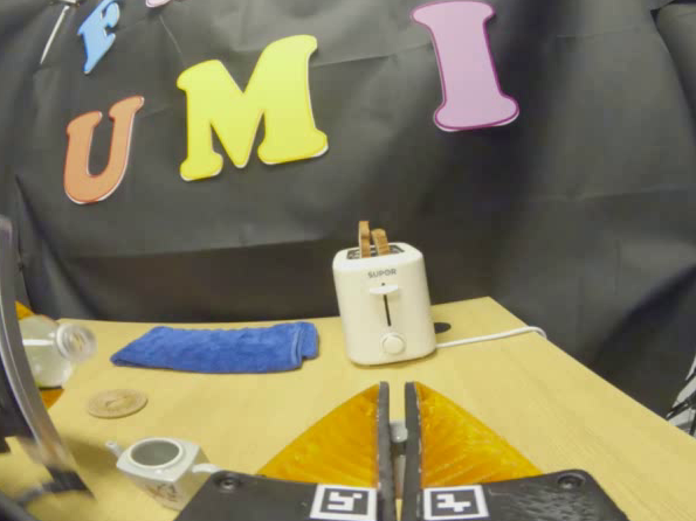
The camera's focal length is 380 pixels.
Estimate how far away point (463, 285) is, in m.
0.729
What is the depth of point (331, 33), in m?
0.704
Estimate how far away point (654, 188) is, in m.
0.573
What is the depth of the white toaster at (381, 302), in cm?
51.1
